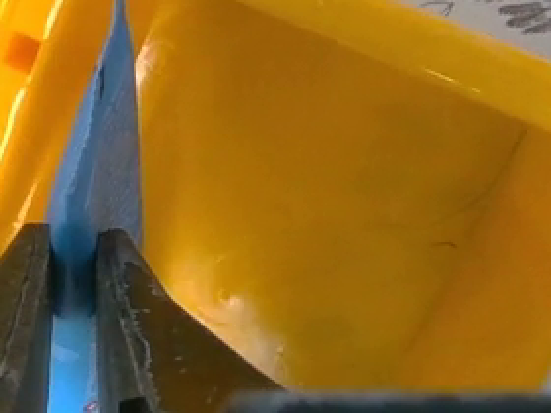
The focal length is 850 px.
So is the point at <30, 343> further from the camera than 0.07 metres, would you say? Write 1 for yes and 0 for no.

1

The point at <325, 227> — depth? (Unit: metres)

Approximately 0.235 metres.

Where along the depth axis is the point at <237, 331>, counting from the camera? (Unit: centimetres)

Approximately 24.5 centimetres.

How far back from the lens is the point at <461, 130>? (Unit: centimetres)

Approximately 22.6 centimetres.

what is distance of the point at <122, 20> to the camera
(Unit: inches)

Approximately 5.5 inches.

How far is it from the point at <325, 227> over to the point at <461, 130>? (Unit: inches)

Approximately 1.6 inches.

